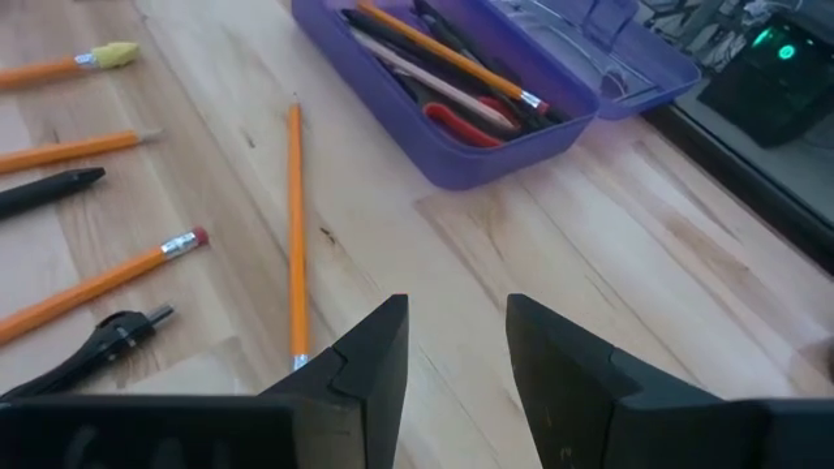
the orange pencil at (448, 55) vertical alignment error from the gripper's centerline, hand camera: up 71 mm
gripper approach offset of the orange pencil at (448, 55): 236 mm
